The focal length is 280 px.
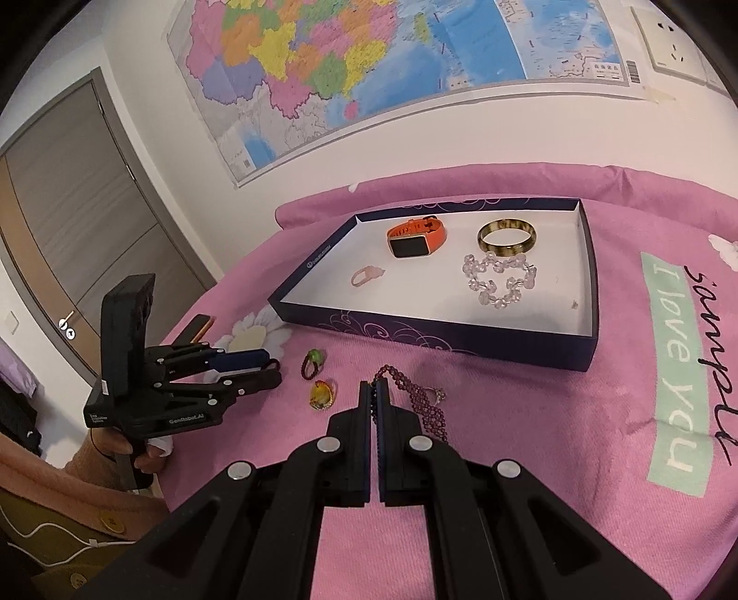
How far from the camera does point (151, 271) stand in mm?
1085

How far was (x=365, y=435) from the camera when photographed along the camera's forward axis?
0.283 feet

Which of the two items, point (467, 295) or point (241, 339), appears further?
point (241, 339)

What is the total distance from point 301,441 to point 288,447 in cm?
1.2

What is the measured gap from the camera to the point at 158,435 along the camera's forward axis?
0.144 meters

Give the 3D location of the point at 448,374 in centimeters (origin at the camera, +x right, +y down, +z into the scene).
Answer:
(5.1, 3.6, 17.8)

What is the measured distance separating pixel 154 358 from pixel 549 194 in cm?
46.8

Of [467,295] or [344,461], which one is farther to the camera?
[467,295]

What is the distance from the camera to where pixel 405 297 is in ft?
0.830

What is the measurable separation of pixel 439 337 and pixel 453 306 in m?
0.048

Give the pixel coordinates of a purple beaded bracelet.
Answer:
(426, 408)

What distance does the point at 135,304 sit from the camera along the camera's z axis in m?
0.134

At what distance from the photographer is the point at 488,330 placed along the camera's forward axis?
0.155 meters

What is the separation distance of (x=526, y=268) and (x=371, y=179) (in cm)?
34.4

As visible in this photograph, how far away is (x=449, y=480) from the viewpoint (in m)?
0.061

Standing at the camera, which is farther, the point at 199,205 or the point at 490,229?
the point at 199,205

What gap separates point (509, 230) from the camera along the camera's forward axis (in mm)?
264

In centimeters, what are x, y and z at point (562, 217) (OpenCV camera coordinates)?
(19.8, -10.5, 22.9)
